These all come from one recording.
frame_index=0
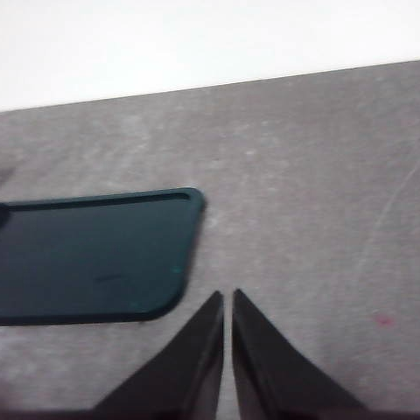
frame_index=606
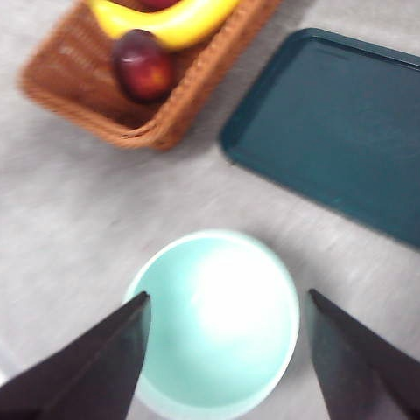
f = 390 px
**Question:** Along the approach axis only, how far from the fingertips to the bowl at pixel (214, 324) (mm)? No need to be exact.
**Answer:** 153 mm.

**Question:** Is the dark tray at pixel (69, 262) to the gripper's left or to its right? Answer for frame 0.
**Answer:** Left.

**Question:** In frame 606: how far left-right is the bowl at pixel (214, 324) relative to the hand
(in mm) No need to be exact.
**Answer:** Left 9 mm.

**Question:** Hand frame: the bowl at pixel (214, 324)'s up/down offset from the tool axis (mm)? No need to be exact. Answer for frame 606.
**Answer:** Down 125 mm.

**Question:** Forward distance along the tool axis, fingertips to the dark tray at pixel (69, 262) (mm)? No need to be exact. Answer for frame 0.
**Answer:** 197 mm.

